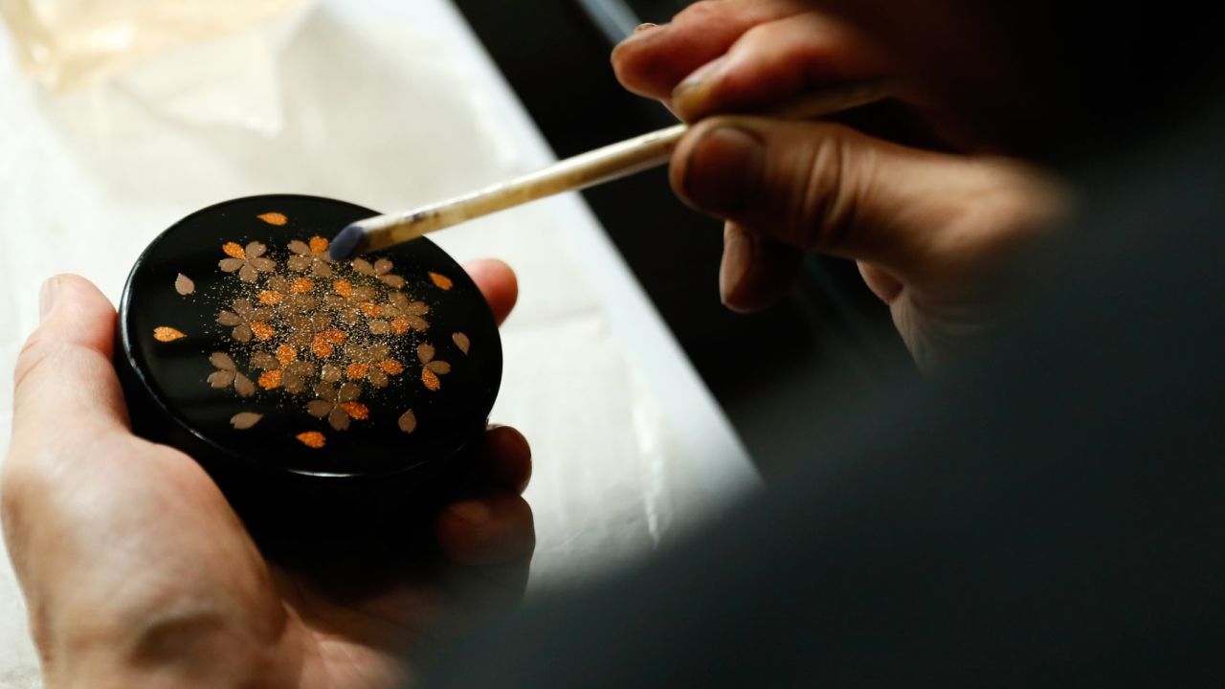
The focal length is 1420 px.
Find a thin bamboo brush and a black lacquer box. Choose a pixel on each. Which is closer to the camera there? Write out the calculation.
Thin bamboo brush: pixel (571, 175), depth ≈ 24.5 cm
Black lacquer box: pixel (306, 361), depth ≈ 27.8 cm
Depths: 24.5 < 27.8
Answer: thin bamboo brush
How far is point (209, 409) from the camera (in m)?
0.263
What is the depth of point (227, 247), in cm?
29.0
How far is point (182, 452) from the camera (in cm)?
26.3
